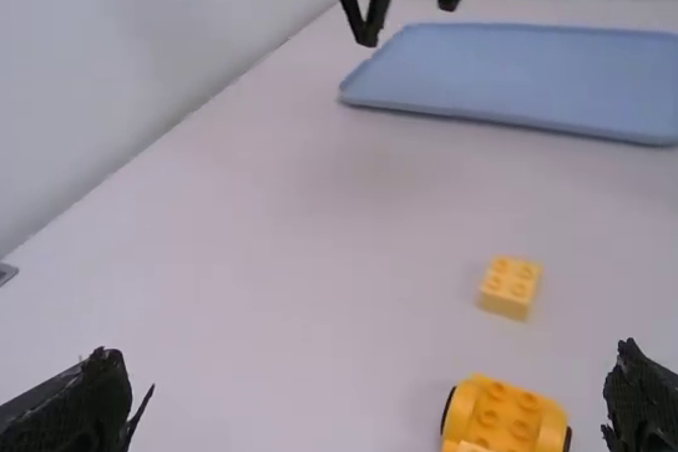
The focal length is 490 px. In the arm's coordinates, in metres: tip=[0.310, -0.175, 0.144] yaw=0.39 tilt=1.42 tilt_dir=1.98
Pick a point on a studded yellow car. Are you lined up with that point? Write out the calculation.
Studded yellow car: at (505, 433)
Going straight down, the gripper lands: below the picture
Error right in the picture ≈ 0.046 m
Error up in the picture ≈ 0.073 m
Picture right, in the arm's axes = (cos(yaw), sin(yaw)) = (cos(0.39), sin(0.39)) = (0.925, 0.380)
Picture up, in the arm's axes = (-sin(yaw), cos(yaw)) = (-0.380, 0.925)
Move = error right × picture right + error up × picture up = 0.046 × (0.925, 0.380) + 0.073 × (-0.380, 0.925) = (0.015, 0.085) m
New position = tip + move = (0.310, -0.175) + (0.015, 0.085) = (0.325, -0.090) m
Length of the move = √(0.015² + 0.085²) = 0.086 m
Lined up (within 0.02 m)? 0.086 ≥ 0.02, so no
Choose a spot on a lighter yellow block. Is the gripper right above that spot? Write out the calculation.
Lighter yellow block: at (507, 290)
Going straight down, the gripper lands: below the picture
Error right in the picture ≈ 0.071 m
Error up in the picture ≈ 0.167 m
Picture right, in the arm's axes = (cos(yaw), sin(yaw)) = (cos(0.39), sin(0.39)) = (0.925, 0.380)
Picture up, in the arm's axes = (-sin(yaw), cos(yaw)) = (-0.380, 0.925)
Move = error right × picture right + error up × picture up = 0.071 × (0.925, 0.380) + 0.167 × (-0.380, 0.925) = (0.002, 0.181) m
New position = tip + move = (0.310, -0.175) + (0.002, 0.181) = (0.312, 0.006) m
Length of the move = √(0.002² + 0.181²) = 0.181 m
Lined up (within 0.02 m)? 0.181 ≥ 0.02, so no
